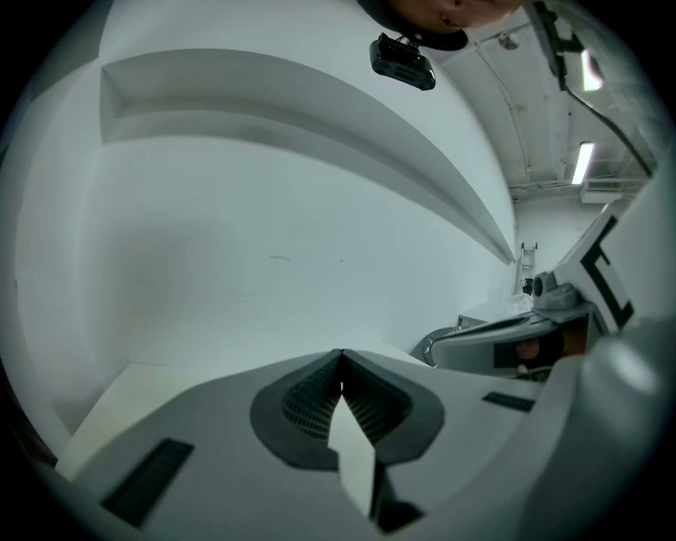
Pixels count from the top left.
Compute the depth difference, the spot at 395,184 minus the spot at 206,204.
around 232 mm
Report the depth value at the spot at 236,143.
around 269 mm
Camera-to-spot at 322,275 range?
around 406 mm
Depth reading at the spot at 412,145?
around 405 mm
In this picture, how far from the camera is the spot at 300,225?
around 367 mm
What's the distance from my viewpoint to the spot at 477,213?
around 765 mm
Quick check: how far is the spot at 206,204 from the spot at 412,145?
around 594 mm
